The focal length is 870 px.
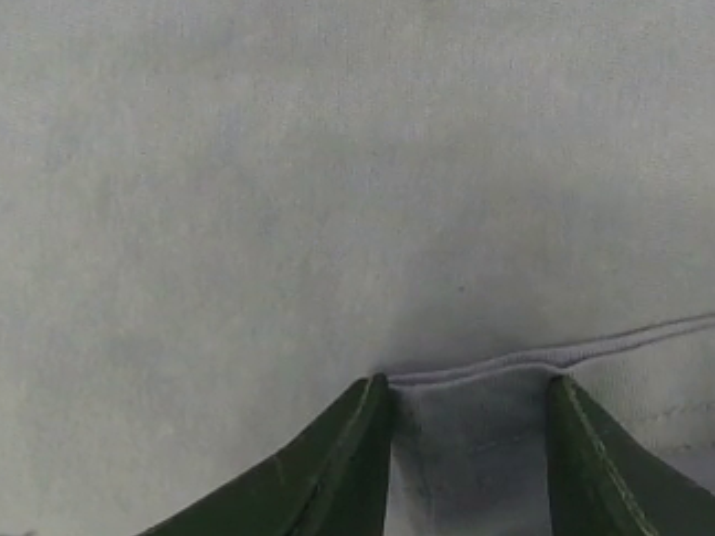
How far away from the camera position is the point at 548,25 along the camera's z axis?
0.430ft

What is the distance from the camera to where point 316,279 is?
147mm

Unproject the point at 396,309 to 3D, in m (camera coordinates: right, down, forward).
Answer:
(0.007, 0.007, 0.148)

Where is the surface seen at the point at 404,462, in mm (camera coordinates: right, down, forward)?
(9, 34, 153)

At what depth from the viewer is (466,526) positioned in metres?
0.156

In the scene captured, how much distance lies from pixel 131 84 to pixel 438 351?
0.214ft

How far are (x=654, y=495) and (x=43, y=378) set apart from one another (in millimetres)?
110

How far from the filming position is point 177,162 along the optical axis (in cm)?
14.3

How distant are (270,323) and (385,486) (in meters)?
0.035

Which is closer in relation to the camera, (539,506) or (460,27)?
(460,27)

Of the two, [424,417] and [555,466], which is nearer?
[555,466]

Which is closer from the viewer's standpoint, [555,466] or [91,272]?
[555,466]

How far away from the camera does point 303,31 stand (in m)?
0.135

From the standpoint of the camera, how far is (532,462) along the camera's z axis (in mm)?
151

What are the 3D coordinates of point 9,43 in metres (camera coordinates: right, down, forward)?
(-0.052, -0.034, 0.140)

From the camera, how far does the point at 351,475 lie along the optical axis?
0.104 m

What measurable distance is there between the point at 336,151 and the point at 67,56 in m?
0.043

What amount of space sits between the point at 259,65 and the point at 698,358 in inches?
3.46

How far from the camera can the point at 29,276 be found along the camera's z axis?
5.98 inches

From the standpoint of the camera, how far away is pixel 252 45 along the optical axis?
0.448 ft
